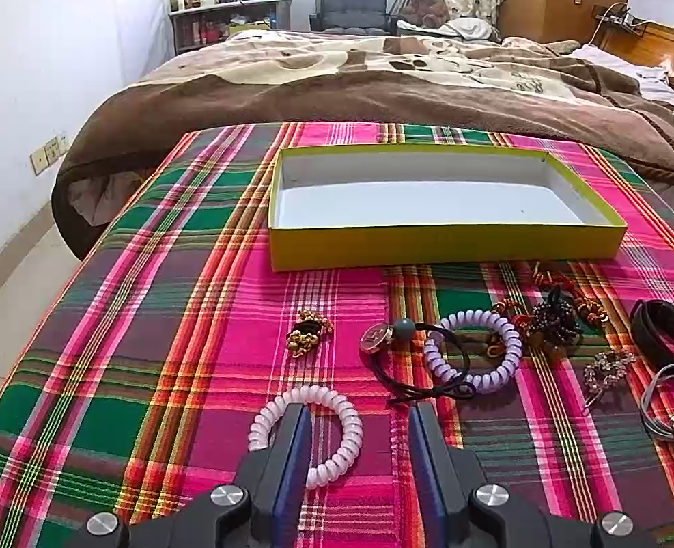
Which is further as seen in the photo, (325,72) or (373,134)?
(325,72)

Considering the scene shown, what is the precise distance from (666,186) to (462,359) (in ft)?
3.09

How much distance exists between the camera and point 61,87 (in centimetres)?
137.7

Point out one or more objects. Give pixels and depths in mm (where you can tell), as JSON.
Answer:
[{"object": "purple spiral tie", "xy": [474, 351]}, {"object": "black band", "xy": [669, 339]}, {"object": "brown blanket", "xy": [403, 95], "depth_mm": 860}, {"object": "gold charm", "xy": [307, 333], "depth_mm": 230}, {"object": "black cord tie", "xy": [423, 375]}, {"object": "grey flower hair tie", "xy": [672, 402]}]

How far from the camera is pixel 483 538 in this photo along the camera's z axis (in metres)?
0.07

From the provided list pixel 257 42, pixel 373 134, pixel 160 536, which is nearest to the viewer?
pixel 160 536

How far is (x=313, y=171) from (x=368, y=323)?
19.7 cm

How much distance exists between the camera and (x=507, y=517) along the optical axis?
6.4 cm

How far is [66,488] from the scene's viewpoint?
0.505 feet

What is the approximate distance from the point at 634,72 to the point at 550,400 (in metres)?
1.89

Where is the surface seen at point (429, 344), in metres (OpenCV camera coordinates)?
(0.050, 0.038, 0.223)

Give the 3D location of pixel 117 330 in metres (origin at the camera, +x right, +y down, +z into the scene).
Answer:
(-0.141, 0.034, 0.242)

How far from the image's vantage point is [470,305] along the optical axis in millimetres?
257

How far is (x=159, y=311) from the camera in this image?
256 millimetres

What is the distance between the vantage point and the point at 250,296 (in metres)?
0.27

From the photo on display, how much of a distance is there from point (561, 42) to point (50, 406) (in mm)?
2578

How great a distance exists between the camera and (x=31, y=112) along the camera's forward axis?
1225mm

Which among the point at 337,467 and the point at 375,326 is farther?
the point at 375,326
